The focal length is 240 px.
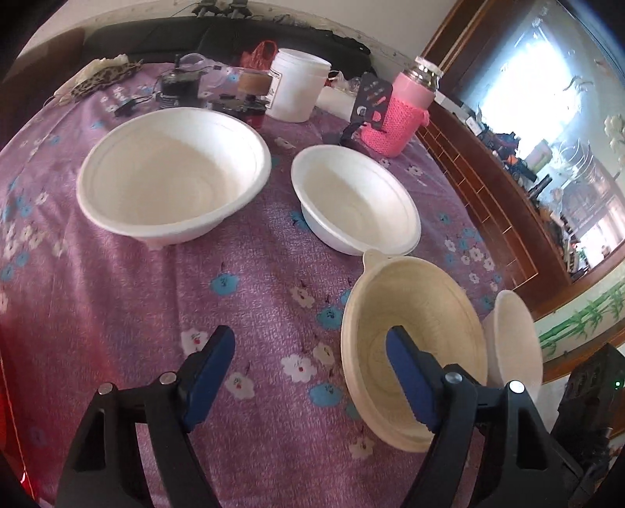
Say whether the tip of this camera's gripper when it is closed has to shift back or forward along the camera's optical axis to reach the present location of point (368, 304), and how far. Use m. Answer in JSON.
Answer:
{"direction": "forward", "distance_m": 0.035}

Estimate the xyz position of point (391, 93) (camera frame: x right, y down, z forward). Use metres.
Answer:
(0.116, -0.246, 0.269)

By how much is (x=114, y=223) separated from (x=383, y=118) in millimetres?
345

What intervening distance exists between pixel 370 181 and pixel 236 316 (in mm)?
193

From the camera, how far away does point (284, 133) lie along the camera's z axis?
0.29m

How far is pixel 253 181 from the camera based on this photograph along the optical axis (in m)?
0.15

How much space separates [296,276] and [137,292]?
0.393 ft

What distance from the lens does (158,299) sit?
0.448ft

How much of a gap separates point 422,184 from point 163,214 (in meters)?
0.37

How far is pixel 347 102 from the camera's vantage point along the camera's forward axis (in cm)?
40.4

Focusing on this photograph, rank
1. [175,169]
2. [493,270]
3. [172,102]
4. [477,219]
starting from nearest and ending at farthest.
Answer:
[175,169]
[172,102]
[493,270]
[477,219]

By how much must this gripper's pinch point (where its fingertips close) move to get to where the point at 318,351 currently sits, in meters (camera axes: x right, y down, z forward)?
(0.006, 0.027, 0.030)

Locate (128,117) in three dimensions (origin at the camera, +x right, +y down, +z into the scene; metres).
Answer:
(-0.250, -0.201, 0.211)

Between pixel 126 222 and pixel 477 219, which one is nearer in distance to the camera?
pixel 126 222

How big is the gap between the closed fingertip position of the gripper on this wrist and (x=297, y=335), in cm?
3.5

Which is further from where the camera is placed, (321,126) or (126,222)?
(321,126)

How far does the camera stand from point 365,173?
0.797 ft

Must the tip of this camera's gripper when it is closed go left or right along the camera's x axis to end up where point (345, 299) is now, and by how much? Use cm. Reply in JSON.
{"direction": "right", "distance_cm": 2.8}

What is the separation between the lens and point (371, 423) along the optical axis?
0.343ft

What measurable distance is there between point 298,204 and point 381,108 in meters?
0.21

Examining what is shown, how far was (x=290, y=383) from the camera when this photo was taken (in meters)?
0.14

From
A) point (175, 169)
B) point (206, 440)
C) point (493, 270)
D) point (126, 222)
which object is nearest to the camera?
point (206, 440)

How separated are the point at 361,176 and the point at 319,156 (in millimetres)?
54

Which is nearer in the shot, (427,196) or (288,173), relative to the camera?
(288,173)

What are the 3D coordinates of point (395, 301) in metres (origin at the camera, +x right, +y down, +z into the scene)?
(0.069, 0.030, 0.183)

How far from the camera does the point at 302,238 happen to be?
20.5 cm

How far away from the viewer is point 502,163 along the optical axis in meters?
0.68
